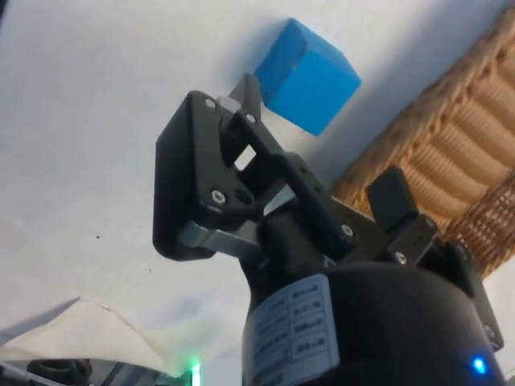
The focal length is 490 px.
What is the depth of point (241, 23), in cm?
34.4
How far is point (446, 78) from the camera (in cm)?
38.2
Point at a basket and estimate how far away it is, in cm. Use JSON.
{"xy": [451, 161], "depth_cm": 43.6}
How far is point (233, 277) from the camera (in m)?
0.514
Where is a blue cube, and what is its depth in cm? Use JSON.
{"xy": [310, 76], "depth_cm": 32.3}
